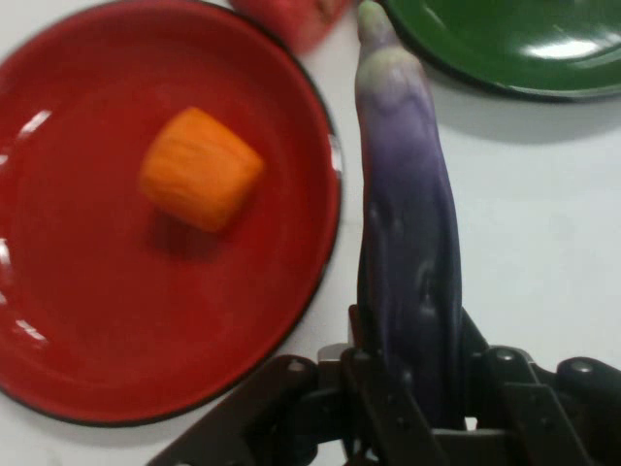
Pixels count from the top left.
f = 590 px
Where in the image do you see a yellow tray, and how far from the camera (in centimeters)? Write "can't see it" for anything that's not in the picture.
can't see it
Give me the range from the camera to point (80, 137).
Depth: 34.5 cm.
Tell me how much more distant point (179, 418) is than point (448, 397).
I'd say 14.6 cm.
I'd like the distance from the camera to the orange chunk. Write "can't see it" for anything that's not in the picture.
Looks like 28.8 cm.
